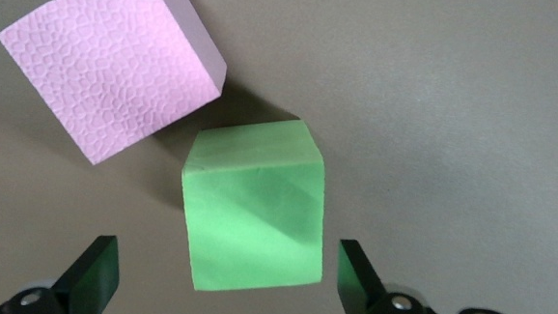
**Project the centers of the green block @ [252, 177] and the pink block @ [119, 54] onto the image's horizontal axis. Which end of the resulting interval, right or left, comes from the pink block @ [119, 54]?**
Left

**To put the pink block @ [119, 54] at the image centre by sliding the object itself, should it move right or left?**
Right

